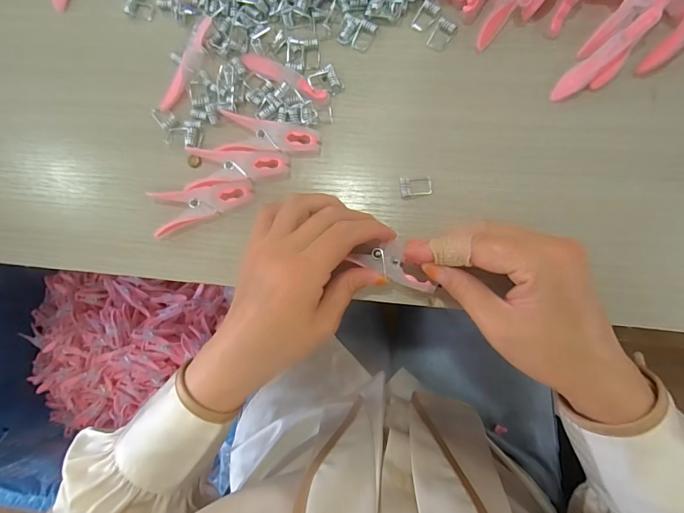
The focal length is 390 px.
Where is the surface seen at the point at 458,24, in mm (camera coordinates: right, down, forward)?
(89, -176, 298)

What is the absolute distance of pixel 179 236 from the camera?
0.305 m

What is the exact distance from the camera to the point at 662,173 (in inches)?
10.80

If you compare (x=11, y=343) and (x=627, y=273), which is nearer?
(x=627, y=273)

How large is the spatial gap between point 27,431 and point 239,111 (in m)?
0.873

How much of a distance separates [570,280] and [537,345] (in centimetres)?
4.0

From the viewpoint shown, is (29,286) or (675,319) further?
(29,286)

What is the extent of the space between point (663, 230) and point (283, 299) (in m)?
0.260

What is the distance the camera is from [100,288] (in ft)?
2.721

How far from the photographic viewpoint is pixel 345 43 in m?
0.307

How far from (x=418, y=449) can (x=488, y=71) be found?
11.15 inches

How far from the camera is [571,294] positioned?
20.7 centimetres

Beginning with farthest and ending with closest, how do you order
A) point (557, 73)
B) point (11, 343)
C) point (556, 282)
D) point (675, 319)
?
point (11, 343)
point (557, 73)
point (675, 319)
point (556, 282)

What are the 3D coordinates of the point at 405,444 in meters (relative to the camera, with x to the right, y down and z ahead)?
(0.046, 0.137, 0.287)

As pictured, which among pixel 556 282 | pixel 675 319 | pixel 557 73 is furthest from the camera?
pixel 557 73

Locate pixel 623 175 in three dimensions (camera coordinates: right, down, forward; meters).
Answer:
(0.198, -0.057, 0.276)

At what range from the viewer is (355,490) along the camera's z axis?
238 millimetres

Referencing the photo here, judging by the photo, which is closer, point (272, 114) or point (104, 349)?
point (272, 114)

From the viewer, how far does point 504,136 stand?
0.953 ft

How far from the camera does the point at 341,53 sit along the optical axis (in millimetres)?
307

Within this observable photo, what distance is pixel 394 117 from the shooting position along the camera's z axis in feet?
0.994

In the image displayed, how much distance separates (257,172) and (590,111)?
246mm

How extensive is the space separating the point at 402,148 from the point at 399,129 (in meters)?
0.015
